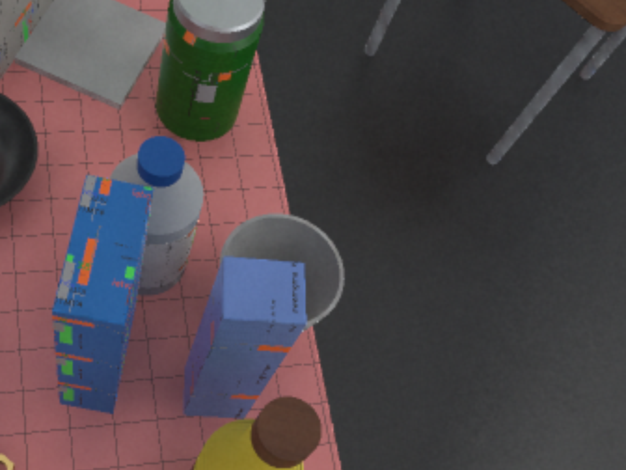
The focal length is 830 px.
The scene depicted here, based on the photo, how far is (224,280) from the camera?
448 millimetres

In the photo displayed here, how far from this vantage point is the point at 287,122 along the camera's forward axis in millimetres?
1877

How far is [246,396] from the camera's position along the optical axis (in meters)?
0.559

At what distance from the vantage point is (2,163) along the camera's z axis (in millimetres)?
653

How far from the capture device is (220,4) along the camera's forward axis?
0.606m

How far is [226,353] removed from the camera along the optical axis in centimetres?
48.5

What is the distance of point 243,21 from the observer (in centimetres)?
60.4
